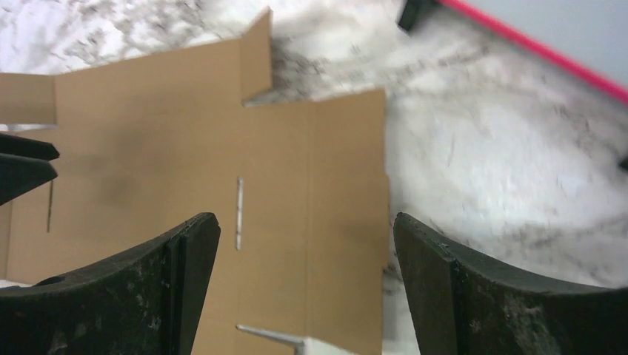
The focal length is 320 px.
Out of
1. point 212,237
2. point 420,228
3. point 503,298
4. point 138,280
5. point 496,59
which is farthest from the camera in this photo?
point 496,59

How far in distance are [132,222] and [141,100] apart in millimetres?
122

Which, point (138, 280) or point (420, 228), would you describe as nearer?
point (138, 280)

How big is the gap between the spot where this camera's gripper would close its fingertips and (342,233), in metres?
0.089

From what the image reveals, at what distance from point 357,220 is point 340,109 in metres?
0.083

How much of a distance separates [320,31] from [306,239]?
0.538 feet

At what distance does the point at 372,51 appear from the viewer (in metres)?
0.237

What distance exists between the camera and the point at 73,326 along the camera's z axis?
0.202 ft

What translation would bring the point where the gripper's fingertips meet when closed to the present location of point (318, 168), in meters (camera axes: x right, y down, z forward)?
(0.007, -0.027, 0.095)

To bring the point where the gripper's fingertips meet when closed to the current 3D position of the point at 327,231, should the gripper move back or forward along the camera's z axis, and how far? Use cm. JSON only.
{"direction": "forward", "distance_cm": 8.8}

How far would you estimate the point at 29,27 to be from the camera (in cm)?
40.8

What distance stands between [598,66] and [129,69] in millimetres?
382

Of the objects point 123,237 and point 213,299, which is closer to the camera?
point 213,299

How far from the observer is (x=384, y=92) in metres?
0.223

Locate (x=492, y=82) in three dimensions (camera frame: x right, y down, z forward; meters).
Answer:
(0.114, -0.062, 0.205)

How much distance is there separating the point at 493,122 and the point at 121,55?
361 mm

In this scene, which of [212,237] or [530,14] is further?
[530,14]

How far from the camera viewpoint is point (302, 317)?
0.782 feet

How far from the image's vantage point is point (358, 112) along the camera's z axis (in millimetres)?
236

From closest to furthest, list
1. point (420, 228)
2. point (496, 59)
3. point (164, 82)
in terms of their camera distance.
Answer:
1. point (420, 228)
2. point (496, 59)
3. point (164, 82)

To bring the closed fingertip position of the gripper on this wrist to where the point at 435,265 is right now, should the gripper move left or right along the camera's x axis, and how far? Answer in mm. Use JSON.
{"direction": "right", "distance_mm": 41}

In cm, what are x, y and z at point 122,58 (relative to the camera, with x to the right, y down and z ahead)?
(-20.6, -12.9, 33.9)

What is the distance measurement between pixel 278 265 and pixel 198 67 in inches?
7.66

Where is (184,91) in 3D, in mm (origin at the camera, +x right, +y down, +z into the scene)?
(-124, -83, 302)

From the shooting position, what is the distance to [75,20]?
1.228 ft

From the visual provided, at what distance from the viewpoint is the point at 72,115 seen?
0.362 meters

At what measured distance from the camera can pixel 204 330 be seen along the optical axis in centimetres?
27.0
